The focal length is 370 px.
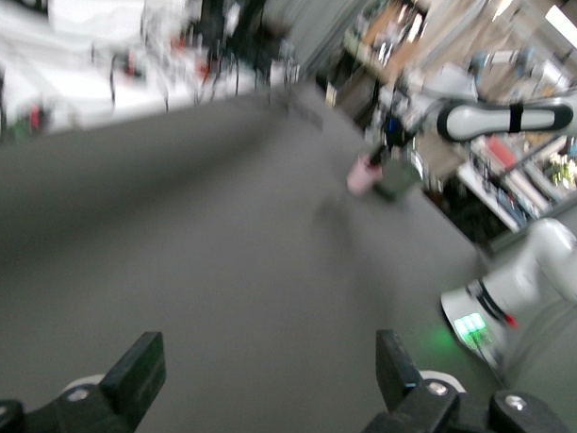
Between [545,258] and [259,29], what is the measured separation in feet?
4.108

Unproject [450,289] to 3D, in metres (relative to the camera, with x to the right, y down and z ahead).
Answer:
(0.546, 0.245, 1.219)

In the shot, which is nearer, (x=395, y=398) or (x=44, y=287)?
(x=395, y=398)

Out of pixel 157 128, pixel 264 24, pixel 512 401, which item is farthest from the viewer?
pixel 264 24

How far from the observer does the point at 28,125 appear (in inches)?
24.23

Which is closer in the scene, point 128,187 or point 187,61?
point 128,187

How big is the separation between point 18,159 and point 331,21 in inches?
54.19

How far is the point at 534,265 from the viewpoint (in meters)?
0.972

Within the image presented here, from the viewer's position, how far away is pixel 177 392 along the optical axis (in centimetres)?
49.9

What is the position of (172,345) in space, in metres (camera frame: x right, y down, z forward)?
(-0.170, 0.189, 0.536)

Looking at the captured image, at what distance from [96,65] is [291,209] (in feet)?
1.851

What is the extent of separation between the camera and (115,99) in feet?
2.632

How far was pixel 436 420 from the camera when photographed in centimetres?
9.0

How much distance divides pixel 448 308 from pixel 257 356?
71.3 cm

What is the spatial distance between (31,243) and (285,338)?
0.428 meters

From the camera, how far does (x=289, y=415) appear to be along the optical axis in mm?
579

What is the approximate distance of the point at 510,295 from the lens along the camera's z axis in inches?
39.36

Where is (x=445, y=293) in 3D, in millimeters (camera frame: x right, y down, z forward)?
(508, 250, 1170)

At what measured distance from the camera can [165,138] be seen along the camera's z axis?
818 mm

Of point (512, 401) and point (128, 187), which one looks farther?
point (128, 187)

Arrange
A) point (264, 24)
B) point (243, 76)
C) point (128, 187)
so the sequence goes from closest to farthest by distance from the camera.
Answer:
point (128, 187), point (243, 76), point (264, 24)

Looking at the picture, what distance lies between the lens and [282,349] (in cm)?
65.2

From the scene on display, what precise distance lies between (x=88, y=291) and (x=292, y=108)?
1030 millimetres
